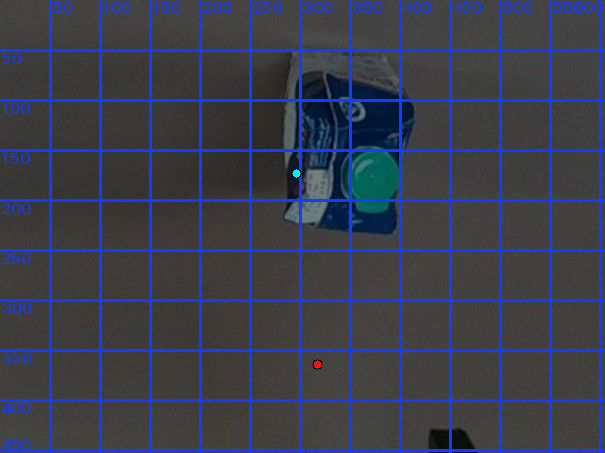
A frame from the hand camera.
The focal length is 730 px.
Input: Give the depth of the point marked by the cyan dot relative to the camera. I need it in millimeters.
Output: 422 mm.
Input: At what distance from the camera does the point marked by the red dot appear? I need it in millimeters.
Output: 680 mm.
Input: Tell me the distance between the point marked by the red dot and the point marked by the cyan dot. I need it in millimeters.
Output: 302 mm.
